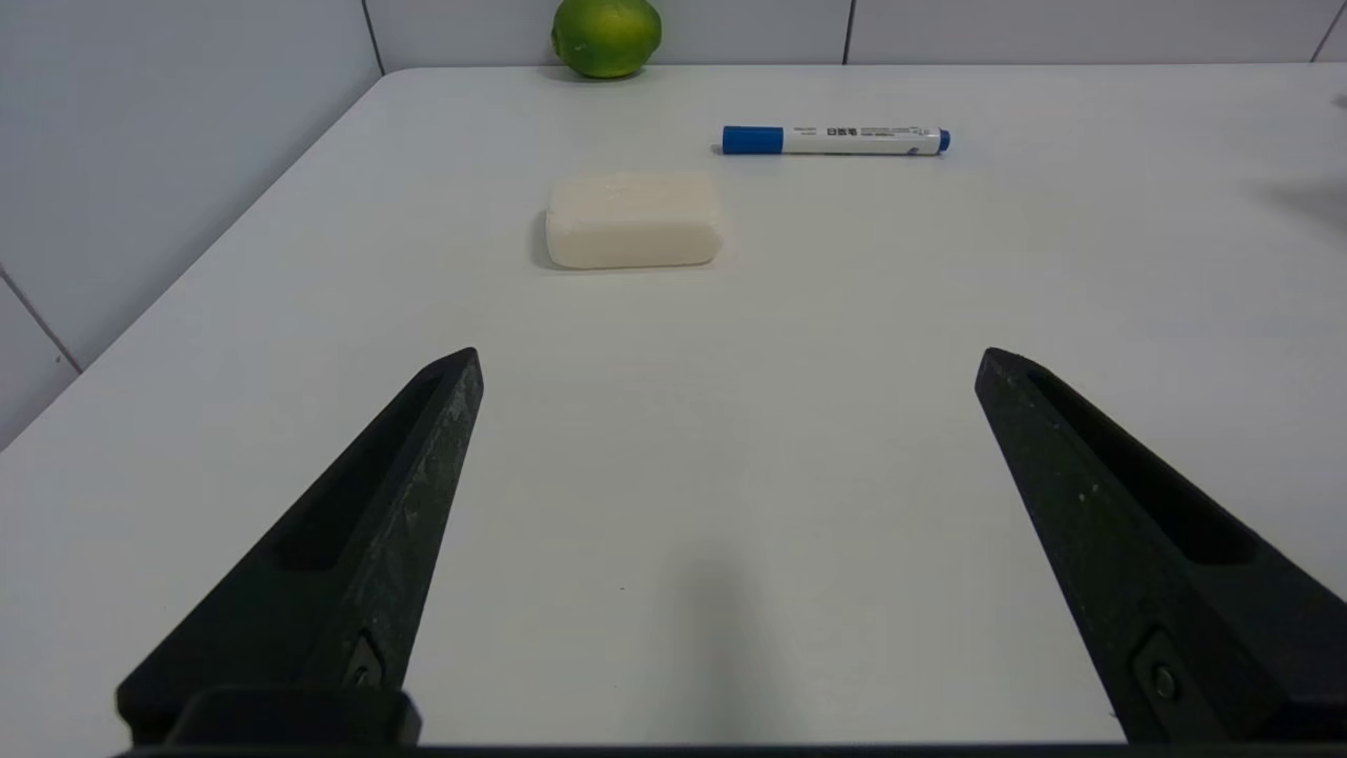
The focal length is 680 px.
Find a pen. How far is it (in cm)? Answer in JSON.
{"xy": [836, 141], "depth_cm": 42.8}
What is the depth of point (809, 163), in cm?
42.7
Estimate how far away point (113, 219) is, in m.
0.306
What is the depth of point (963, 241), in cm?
35.1
